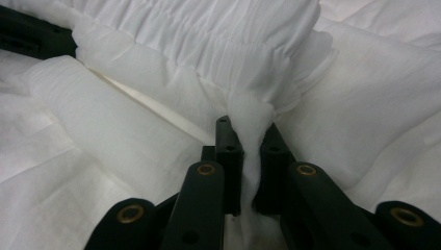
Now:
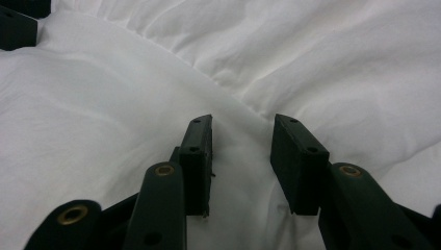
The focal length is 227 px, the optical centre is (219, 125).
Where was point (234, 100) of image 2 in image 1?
hidden
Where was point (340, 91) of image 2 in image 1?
hidden
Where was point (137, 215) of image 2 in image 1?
on the gripper
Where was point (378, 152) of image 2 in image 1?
out of view
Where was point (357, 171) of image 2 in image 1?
on the gripper
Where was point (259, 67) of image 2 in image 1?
hidden
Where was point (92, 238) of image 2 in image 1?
on the gripper
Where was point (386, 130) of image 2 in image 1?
out of view
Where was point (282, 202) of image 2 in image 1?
out of view
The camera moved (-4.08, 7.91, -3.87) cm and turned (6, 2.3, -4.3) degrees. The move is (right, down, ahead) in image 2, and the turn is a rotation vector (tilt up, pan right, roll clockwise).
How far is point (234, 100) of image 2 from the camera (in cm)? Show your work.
In image 1: hidden, so can't triangulate
Depth ~ 14.0 cm
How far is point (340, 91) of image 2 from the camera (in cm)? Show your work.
In image 1: hidden, so can't triangulate
Depth ~ 12.4 cm
